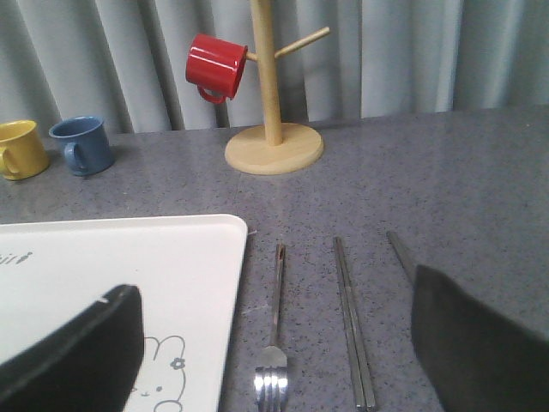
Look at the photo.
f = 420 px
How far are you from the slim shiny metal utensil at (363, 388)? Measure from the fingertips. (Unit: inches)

9.0 inches

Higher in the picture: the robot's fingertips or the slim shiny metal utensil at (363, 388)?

the robot's fingertips

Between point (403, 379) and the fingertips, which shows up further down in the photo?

point (403, 379)

